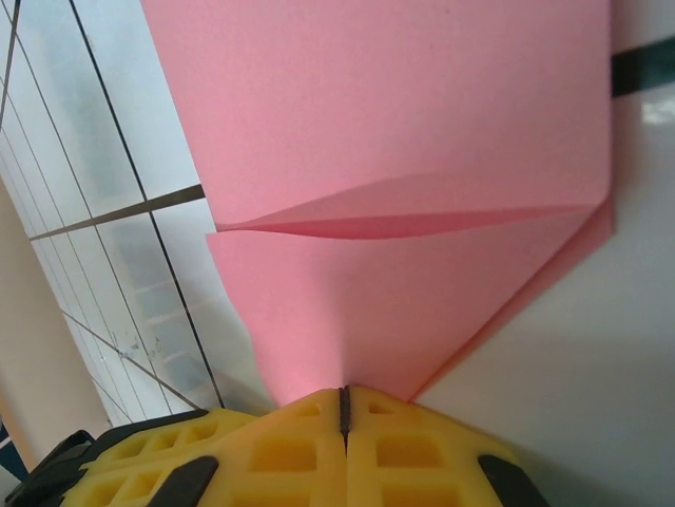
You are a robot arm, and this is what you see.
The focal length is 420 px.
From the lens, the spot at (x=148, y=89) is about 11.8 cm away.
The spot at (x=360, y=62) lies at roughly 6.2 cm from the camera.
Comparing how far the spot at (x=245, y=429) and the spot at (x=271, y=260) are from the camera, the nearer is the spot at (x=245, y=429).
In camera coordinates, the spot at (x=335, y=290) has a depth of 8.6 cm.
Of the spot at (x=354, y=127) and the spot at (x=148, y=353), the one sitting further away is the spot at (x=148, y=353).
Taking depth into account, the spot at (x=335, y=290) and the spot at (x=245, y=429) are 3.1 cm apart.
